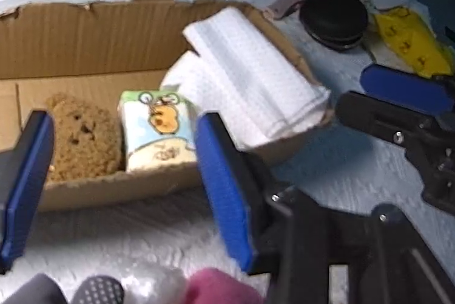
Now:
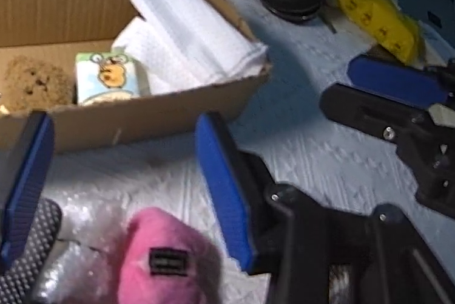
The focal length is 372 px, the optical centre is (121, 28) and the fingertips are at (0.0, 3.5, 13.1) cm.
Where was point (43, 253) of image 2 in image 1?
out of view
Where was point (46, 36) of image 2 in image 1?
[86, 67]
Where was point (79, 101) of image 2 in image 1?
[129, 149]
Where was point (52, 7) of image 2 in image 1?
[94, 37]
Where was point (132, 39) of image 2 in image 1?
[186, 78]
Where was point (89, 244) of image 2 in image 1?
out of view
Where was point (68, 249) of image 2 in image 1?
out of view
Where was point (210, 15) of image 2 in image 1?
[271, 54]
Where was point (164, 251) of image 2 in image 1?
out of view
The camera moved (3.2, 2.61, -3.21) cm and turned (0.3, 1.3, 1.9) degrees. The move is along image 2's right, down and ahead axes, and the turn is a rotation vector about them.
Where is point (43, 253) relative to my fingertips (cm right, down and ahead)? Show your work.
Match in image 1: out of view, so can't triangulate
Estimated depth ≈ 15.2 cm
Right of the camera ≈ -3.7 cm
Down from the camera ≈ 10.8 cm
Offset = (right, down, depth) - fingertips = (-3.7, 10.8, 15.2) - (0.0, 3.5, 13.1) = (-3.7, 7.3, 2.1) cm
Would the fingertips close on that exact spot? no
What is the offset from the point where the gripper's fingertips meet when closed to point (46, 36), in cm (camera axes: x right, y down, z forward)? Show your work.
Match in image 1: (86, 67)
Lens distortion: small
With the camera's turn undone = (86, 67) rotated by (-0.3, -1.3, -1.9) degrees = (79, 70)
Disparity in y = 70 - 36 = 34 px
Pixels from centre = 70 - 28 = 42 px
Depth = (focal length * move down - pixels from centre * move ahead) / disparity = (372 * 2.61 - 42 * (-3.21)) / 34 = (970.92 - (-134.82)) / 34 = 1105.74 / 34 = 32.5 cm
Right of the camera ≈ -6.7 cm
Down from the camera ≈ 0.8 cm
Offset = (right, down, depth) - fingertips = (-6.7, 0.8, 32.5) - (0.0, 3.5, 13.1) = (-6.7, -2.7, 19.4) cm
Would the fingertips close on that exact spot? no
